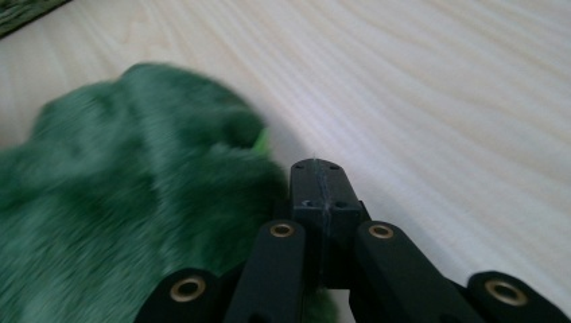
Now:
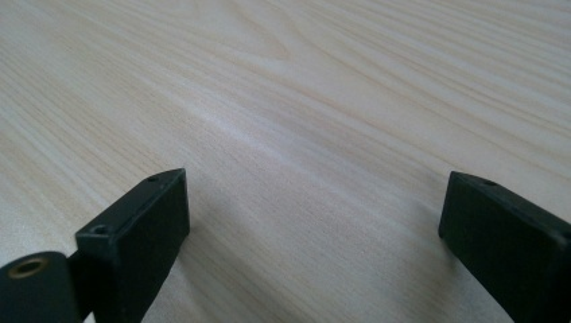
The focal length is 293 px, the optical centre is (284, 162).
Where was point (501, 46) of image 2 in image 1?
out of view
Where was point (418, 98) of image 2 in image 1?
out of view
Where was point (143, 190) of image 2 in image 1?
on the gripper
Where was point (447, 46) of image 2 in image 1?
out of view
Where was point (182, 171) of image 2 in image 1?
on the gripper
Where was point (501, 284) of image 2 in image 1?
on the gripper
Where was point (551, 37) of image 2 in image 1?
out of view
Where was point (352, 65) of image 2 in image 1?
out of view
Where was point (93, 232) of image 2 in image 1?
on the gripper
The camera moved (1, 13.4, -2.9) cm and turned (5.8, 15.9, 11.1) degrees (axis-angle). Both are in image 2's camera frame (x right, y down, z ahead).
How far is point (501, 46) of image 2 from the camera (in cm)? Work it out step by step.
In image 1: out of view, so can't triangulate
Depth by eye ≈ 14.2 cm
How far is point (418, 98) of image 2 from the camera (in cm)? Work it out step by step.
In image 1: out of view, so can't triangulate
Depth by eye ≈ 12.8 cm
